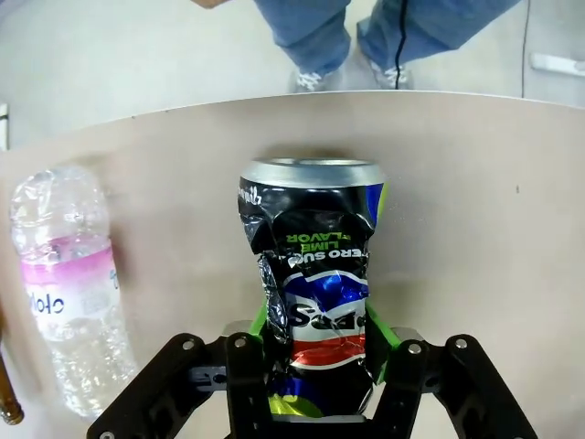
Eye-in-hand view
- distance camera to the surface at (285, 382): 115 mm
- distance between the surface at (116, 193) and the surface at (148, 165): 25 mm
- closer to viewer the surface at (465, 61) vs the surface at (116, 193): the surface at (116, 193)
- depth of the surface at (544, 380): 159 mm
